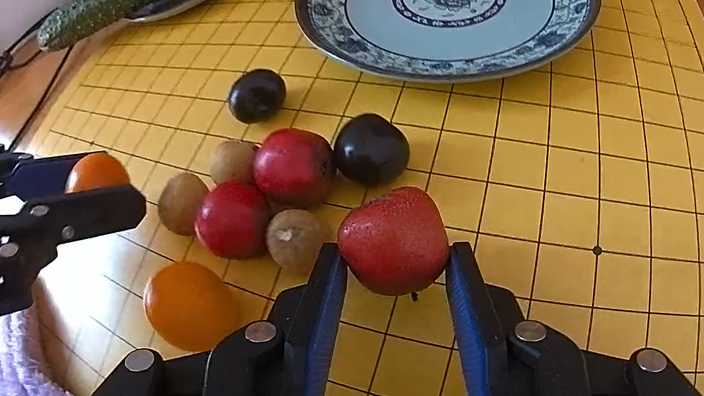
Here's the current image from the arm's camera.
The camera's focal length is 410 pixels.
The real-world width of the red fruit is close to 3 centimetres.
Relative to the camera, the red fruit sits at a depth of 11 centimetres.
